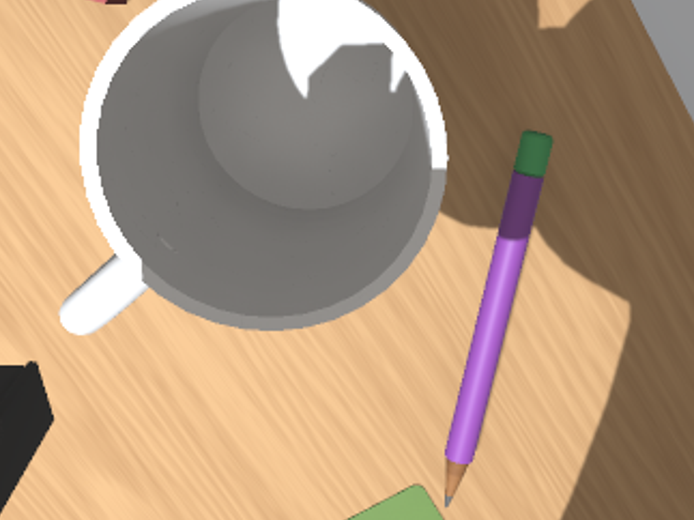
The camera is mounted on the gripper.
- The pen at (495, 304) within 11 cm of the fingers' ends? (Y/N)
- N.
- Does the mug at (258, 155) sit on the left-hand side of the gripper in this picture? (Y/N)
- Y.
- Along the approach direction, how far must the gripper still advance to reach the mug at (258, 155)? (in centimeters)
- Approx. 13.9 cm.
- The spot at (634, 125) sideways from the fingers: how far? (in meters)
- Roughly 0.064 m right.
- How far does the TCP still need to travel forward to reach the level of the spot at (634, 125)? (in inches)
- It's 6.1 in.
